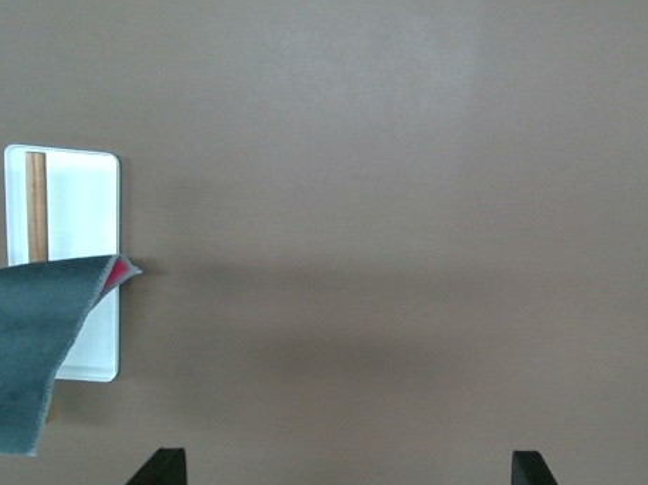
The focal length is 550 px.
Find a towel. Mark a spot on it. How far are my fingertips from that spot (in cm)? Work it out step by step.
Where the fingertips would meet: pixel (352, 460), depth ≈ 16.4 cm
Towel: pixel (6, 325), depth ≈ 43.4 cm
Forward = object depth - fingertip depth = 43.4 - 16.4 = 27.0 cm
Right of the fingertips ≈ -29.3 cm
Down from the fingertips ≈ -0.4 cm
Distance = √(forward² + right² + down²) = √(27.0² + (-29.3)² + (-0.4)²) = 39.8 cm
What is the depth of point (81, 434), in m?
0.594
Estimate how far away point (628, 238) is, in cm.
58.9
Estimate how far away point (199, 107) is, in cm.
53.6
